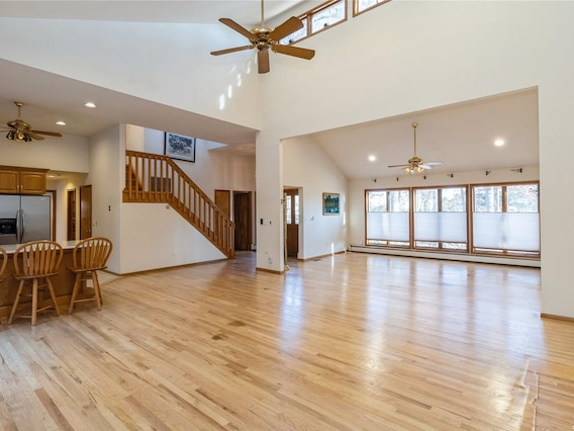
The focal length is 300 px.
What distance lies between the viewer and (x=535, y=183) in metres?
7.48

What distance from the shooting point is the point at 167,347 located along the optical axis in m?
2.99

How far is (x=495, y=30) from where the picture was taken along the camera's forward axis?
4050mm

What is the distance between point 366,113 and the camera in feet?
17.2

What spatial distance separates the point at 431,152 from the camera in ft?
25.9

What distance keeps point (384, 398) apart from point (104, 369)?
7.53ft

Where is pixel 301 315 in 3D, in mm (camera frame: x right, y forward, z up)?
(192, 3957, -1311)

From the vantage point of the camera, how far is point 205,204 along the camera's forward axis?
8.67 m

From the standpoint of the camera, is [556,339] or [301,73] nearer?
[556,339]

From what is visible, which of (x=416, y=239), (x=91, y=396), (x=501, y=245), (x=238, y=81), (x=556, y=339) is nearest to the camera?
(x=91, y=396)

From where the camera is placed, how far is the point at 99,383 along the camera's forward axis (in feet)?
7.67

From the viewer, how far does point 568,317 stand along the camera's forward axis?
3633 millimetres

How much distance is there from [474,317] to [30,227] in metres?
8.61

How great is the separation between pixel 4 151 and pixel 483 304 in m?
9.71

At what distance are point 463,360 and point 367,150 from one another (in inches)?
263

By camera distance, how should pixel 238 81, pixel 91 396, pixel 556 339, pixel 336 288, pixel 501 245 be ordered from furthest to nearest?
pixel 501 245, pixel 238 81, pixel 336 288, pixel 556 339, pixel 91 396

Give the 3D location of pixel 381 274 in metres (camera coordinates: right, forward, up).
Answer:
(2.06, 6.57, -1.29)

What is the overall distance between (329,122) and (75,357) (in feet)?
16.8

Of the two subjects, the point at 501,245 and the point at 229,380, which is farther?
the point at 501,245

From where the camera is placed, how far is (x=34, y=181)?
22.4 feet

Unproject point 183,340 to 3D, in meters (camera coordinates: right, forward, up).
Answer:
(-1.10, 3.16, -1.32)

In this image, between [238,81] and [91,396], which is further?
[238,81]

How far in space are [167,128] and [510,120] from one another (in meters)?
7.19
